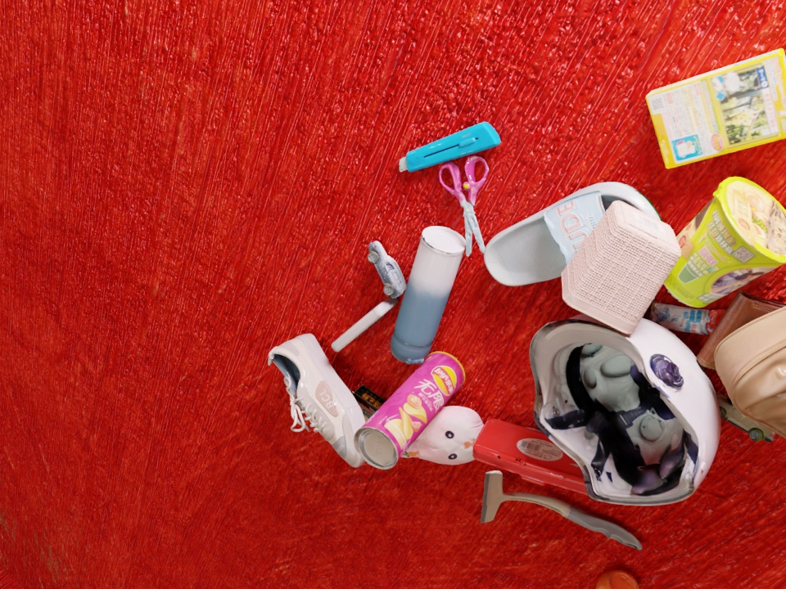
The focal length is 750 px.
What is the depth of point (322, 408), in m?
1.169
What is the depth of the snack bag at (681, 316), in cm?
92.6
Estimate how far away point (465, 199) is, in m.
0.989
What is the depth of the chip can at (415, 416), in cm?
108.3
